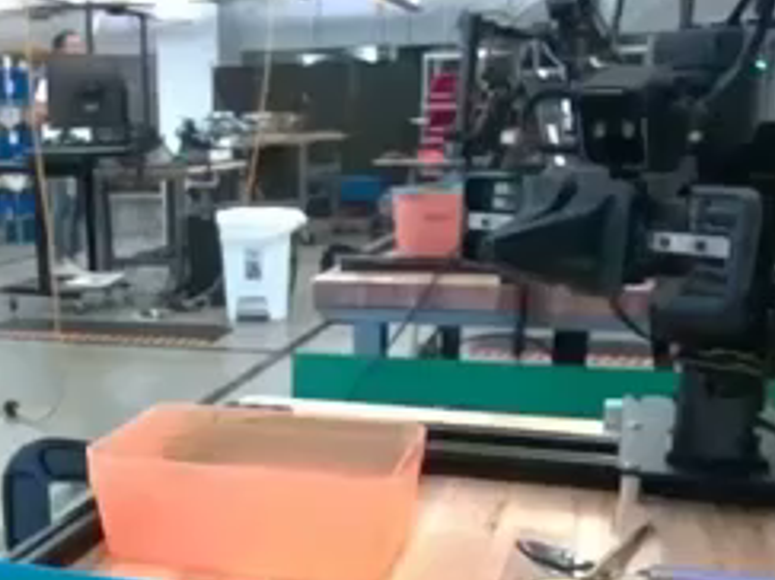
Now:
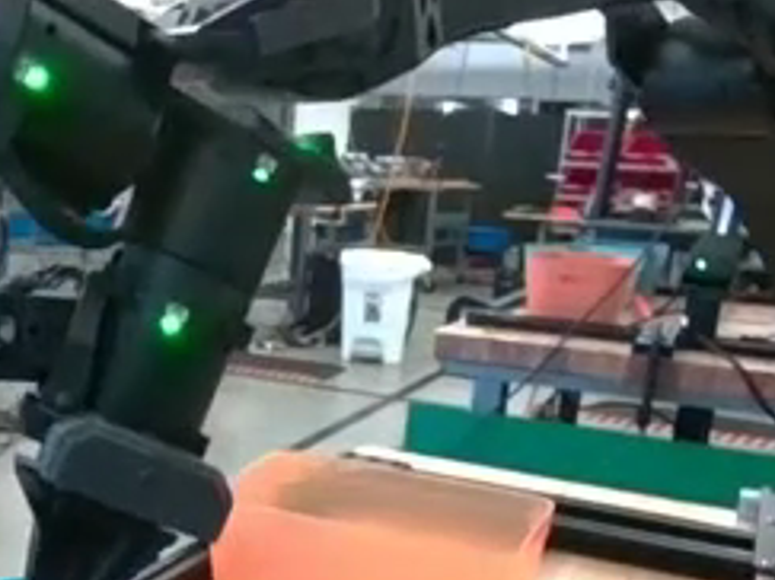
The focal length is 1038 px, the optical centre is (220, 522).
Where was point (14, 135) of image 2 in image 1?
moved
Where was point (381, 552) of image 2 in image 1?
[263, 492]
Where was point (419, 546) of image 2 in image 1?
[299, 481]
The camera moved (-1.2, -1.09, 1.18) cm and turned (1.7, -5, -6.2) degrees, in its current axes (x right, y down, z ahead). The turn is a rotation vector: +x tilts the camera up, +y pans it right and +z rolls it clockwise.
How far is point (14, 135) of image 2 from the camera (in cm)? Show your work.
Match in image 1: it moved, so can't triangulate
Depth by eye: about 31.4 cm
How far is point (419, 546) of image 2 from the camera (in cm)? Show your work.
Match in image 1: (299, 481)
Lens distortion: small
Without the rotation = (299, 481) rotated by (-1.7, 5, 6.2) degrees = (393, 525)
Shift in x = 393 - 419 = -26 px
Pixels from centre = 393 - 220 = 173 px
Depth = (focal length * move right - pixels from centre * move ahead) / shift = (1038 * (-1.2) - 173 * 1.18) / (-26) = (-1245.6 - 204.14) / (-26) = -1449.74 / (-26) = 55.8 cm
